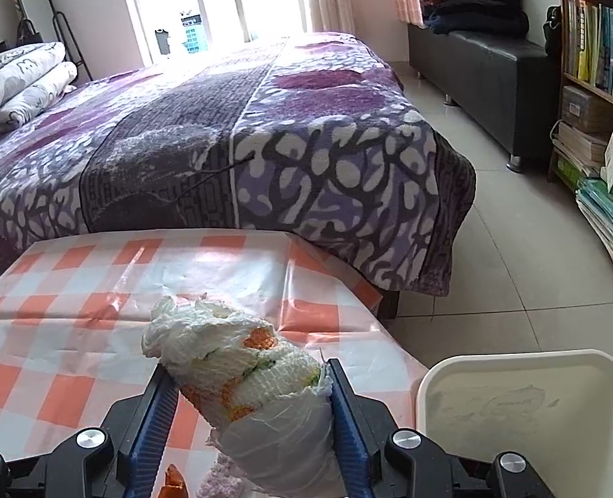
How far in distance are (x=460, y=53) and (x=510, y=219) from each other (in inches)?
31.24

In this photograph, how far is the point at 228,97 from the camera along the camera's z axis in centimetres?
66.2

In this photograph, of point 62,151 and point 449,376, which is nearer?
point 449,376

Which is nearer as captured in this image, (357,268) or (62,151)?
(357,268)

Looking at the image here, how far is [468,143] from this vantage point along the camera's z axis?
1255 millimetres

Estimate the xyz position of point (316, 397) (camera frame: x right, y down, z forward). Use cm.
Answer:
(0.3, 3.9, 9.3)

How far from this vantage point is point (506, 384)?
28.5cm

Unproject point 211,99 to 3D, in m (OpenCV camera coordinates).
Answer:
(-0.171, -0.288, 0.649)

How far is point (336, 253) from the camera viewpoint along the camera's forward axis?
494mm

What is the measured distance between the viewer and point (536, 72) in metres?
0.82

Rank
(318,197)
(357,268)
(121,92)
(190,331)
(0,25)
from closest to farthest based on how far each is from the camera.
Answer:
(190,331) → (318,197) → (357,268) → (121,92) → (0,25)

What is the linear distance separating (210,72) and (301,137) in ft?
2.29

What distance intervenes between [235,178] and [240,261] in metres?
0.13

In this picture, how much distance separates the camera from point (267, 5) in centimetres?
205.0

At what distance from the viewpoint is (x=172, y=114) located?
2.014 ft

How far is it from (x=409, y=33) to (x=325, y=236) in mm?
2097

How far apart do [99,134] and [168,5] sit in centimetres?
219.8

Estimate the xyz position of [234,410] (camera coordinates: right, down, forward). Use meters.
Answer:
(-0.018, 0.041, 0.087)

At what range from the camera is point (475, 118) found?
1.27 meters

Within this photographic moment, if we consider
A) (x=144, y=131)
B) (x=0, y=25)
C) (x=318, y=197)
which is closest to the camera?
(x=318, y=197)

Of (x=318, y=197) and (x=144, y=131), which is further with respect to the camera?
(x=144, y=131)

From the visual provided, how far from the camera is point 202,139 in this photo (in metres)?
0.50

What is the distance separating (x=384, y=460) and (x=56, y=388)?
1.125 feet
